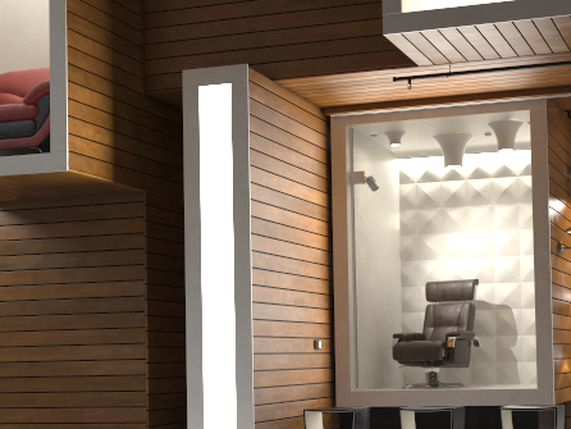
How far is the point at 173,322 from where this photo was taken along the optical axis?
1013 cm

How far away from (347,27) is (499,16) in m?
1.75

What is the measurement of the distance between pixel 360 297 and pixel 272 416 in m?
2.01

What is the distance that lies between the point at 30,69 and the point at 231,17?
1828 millimetres

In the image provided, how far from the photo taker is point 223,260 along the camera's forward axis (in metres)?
8.96

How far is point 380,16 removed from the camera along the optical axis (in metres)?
9.21

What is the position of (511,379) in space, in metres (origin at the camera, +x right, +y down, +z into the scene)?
(2.30, 1.68, 11.35)

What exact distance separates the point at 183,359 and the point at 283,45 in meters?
2.92

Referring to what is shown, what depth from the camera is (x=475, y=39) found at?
8266 mm

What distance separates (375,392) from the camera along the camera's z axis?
1018 cm

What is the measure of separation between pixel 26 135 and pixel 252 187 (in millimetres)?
1801

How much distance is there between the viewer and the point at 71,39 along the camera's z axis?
29.5 ft

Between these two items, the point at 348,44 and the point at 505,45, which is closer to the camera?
the point at 505,45

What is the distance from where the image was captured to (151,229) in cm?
990

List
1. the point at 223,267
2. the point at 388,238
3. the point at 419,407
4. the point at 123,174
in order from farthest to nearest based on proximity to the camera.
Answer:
the point at 388,238
the point at 123,174
the point at 223,267
the point at 419,407

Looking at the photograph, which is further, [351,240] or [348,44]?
[351,240]

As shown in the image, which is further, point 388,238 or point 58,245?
point 388,238

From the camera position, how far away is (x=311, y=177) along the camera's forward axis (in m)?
10.2

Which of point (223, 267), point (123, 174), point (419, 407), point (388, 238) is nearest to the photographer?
point (419, 407)

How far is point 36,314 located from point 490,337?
177 inches

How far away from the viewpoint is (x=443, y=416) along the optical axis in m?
10.1

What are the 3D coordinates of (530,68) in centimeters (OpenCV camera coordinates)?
(197, -117, 909)

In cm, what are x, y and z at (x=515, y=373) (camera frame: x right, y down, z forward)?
(234, 162, 1135)
